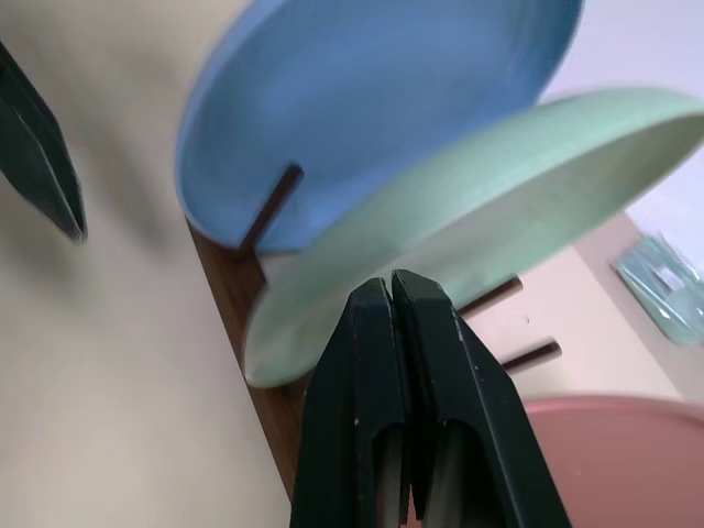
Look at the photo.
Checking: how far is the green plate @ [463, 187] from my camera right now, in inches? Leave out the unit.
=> 3.6
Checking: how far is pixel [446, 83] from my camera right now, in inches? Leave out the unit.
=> 8.3
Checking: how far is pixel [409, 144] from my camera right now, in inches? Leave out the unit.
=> 9.2
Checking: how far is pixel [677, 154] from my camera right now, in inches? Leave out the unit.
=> 5.8
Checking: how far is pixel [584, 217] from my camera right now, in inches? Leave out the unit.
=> 7.6
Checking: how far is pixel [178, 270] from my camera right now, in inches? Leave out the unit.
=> 9.7
